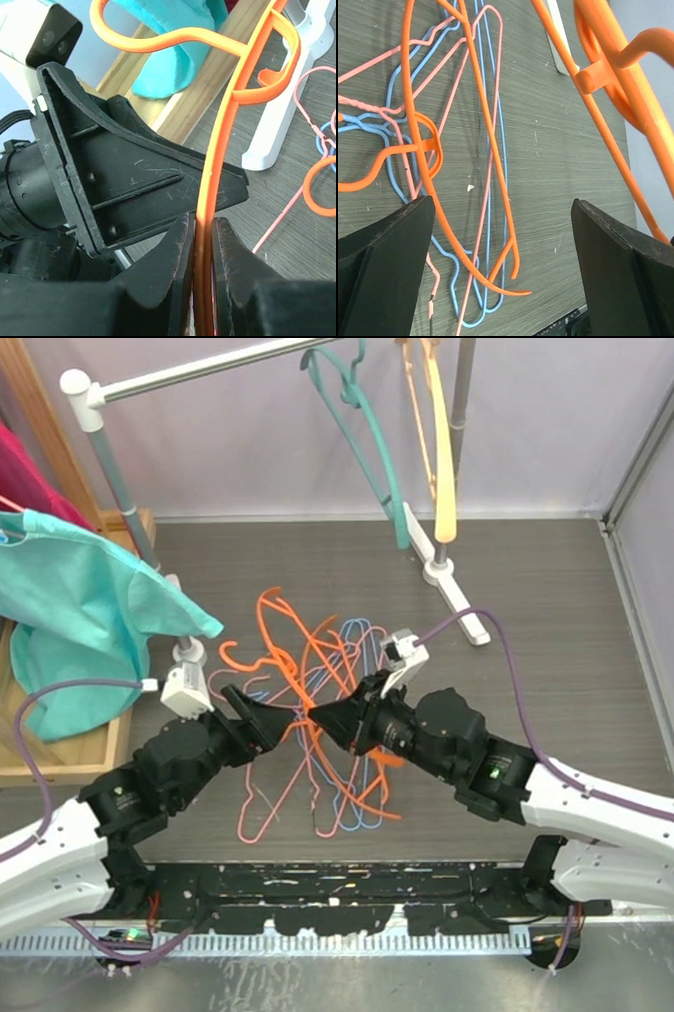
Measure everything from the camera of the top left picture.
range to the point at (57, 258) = 41.6 cm
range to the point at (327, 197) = 34.7 cm
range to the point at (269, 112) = 42.0 cm
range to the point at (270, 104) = 42.3 cm
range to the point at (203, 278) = 11.4 cm
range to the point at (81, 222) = 19.0 cm
